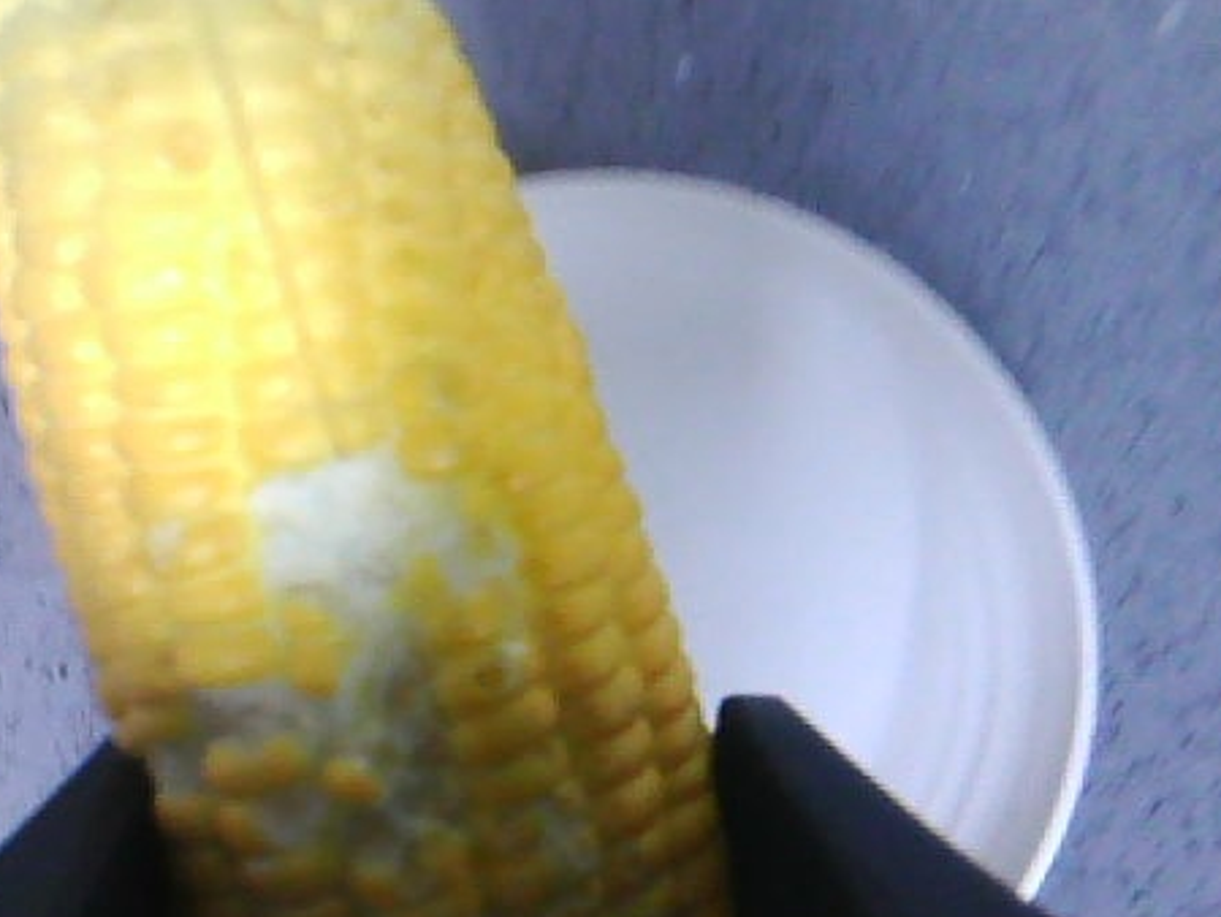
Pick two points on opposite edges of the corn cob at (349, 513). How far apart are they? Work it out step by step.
Physical size ≈ 4.1 cm
Edges: (75, 597), (605, 436)
Size in the image = √((605 − 75)² + (597 − 436)²) = 554 px
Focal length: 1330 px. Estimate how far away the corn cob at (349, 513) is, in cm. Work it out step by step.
Distance = focal length × physical size ÷ size in the image = 1330 × 4.1 ÷ 554 = 9.8 cm
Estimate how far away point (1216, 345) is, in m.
0.282
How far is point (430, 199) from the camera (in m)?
0.096
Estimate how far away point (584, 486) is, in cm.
10.0
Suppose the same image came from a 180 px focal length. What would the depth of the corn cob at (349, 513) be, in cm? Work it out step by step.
Distance = focal length × physical size ÷ size in the image = 180 × 4.1 ÷ 554 = 1.3 cm
